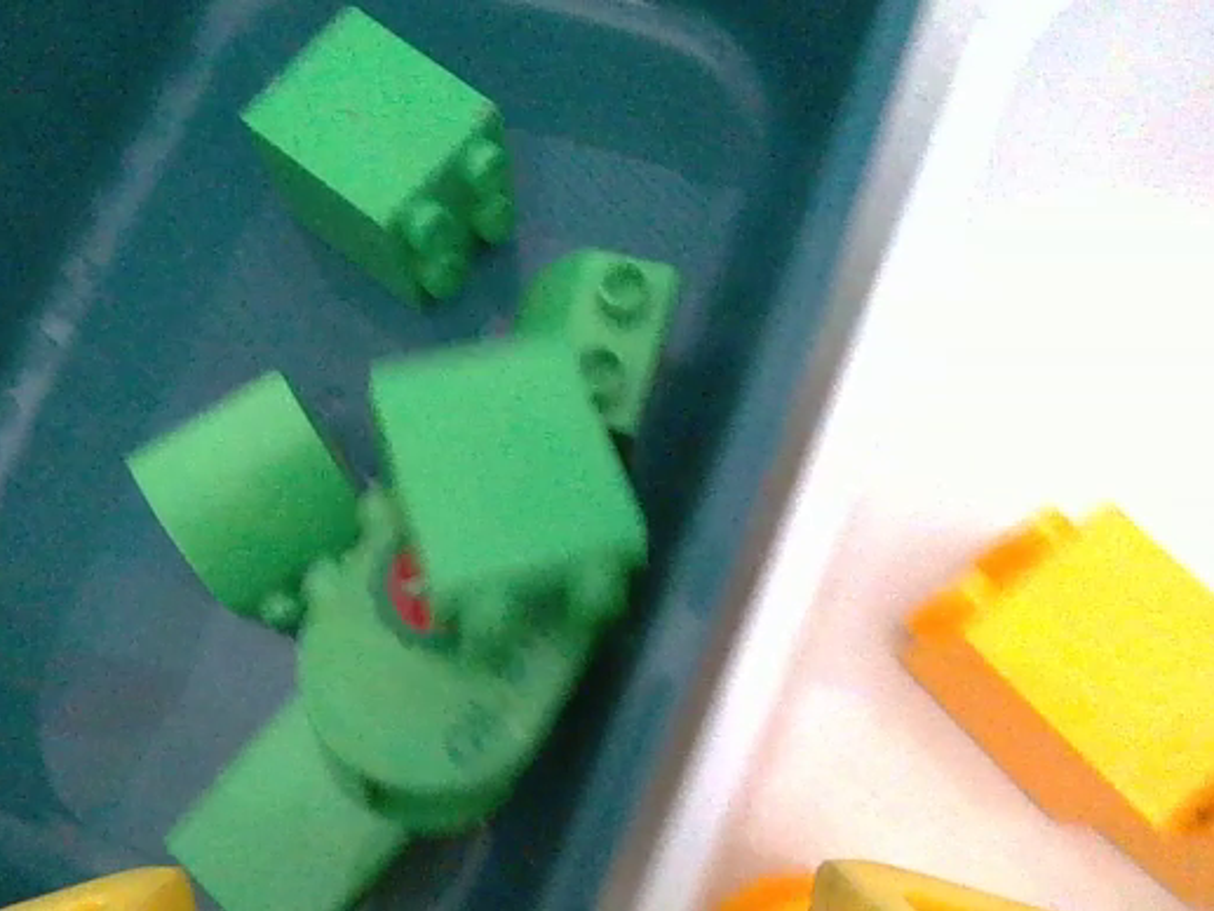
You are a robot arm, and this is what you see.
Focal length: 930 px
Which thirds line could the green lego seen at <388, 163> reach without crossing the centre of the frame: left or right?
Left.
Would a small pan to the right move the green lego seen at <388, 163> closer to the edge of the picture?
Yes.
